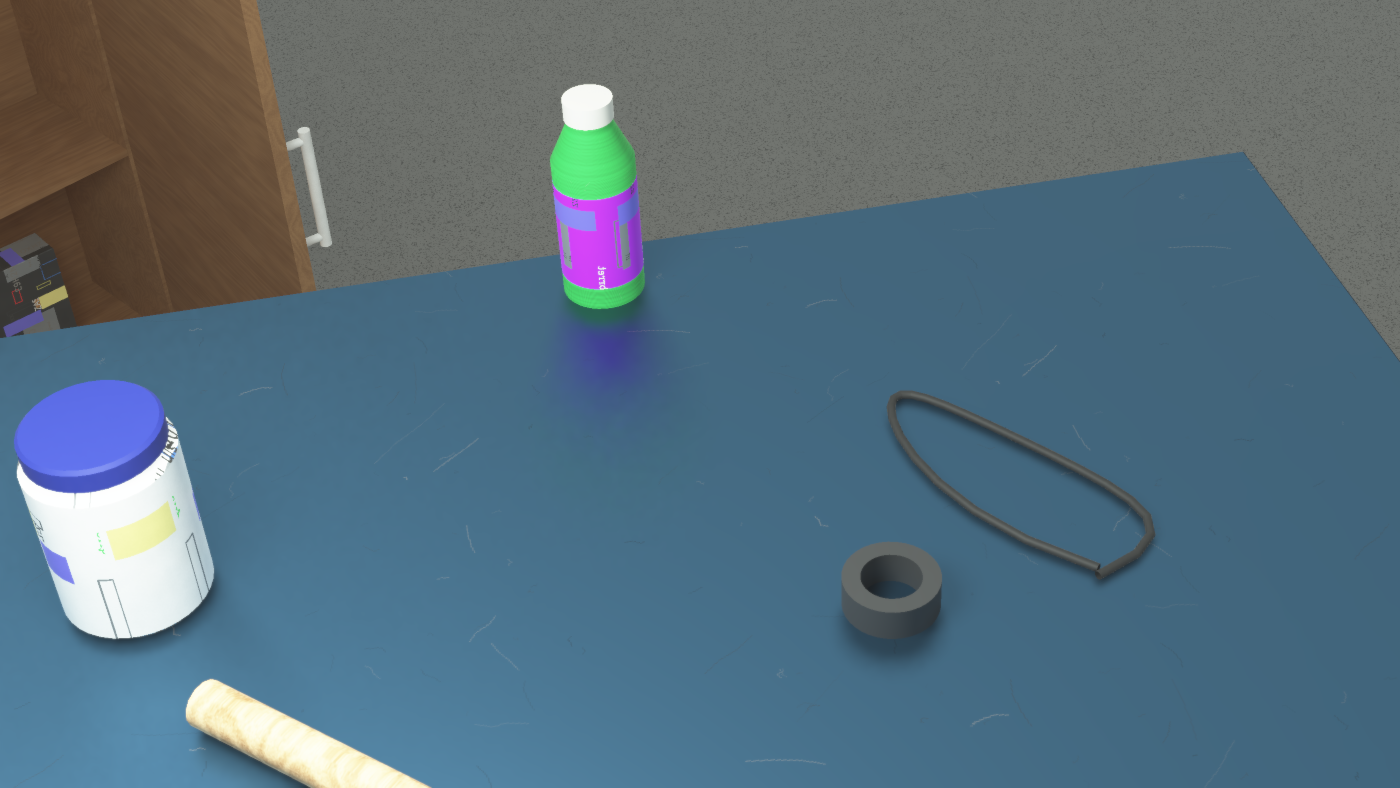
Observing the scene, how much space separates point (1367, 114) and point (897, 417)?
214.0 cm

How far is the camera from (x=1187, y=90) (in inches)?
123.53

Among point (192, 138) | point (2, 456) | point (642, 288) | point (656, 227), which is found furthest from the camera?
point (656, 227)

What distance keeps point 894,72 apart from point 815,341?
81.29 inches

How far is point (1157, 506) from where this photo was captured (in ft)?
3.61

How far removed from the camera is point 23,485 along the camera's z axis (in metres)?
1.01

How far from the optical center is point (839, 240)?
1.30 metres

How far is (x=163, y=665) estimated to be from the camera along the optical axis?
41.04 inches

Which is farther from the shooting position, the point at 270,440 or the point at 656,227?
the point at 656,227

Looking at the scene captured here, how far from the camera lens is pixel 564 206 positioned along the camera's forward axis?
1.22 metres

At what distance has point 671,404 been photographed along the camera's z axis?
118.5 centimetres

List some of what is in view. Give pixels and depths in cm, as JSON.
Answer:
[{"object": "jar", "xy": [113, 508], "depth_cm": 99.6}]

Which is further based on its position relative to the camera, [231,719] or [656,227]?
[656,227]

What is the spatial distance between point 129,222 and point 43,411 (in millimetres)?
1285

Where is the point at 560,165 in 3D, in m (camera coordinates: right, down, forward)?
(-0.083, -0.135, 1.204)

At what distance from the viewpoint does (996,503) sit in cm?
110.7

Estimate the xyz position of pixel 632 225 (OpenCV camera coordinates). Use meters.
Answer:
(-0.041, -0.102, 1.233)

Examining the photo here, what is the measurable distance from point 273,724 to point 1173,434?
51.8 cm
